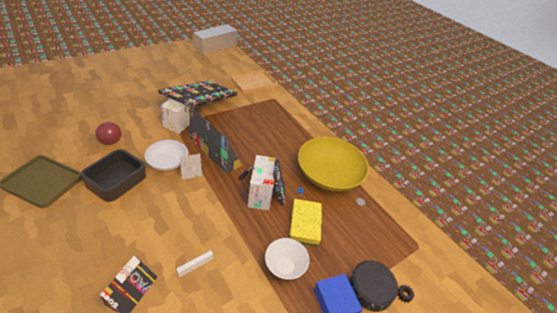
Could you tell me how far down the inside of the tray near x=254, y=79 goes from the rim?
15 millimetres
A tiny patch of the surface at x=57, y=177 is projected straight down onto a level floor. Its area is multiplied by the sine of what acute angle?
90 degrees
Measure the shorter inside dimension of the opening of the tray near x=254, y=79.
83 millimetres
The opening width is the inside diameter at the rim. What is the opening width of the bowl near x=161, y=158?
89 millimetres
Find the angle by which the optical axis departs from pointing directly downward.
46 degrees
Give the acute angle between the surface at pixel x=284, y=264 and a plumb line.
88 degrees
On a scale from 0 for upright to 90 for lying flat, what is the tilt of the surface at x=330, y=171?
90 degrees
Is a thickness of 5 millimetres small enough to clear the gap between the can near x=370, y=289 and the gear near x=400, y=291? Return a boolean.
true
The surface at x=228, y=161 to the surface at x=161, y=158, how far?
166 millimetres
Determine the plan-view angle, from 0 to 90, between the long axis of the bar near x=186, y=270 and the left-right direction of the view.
36 degrees
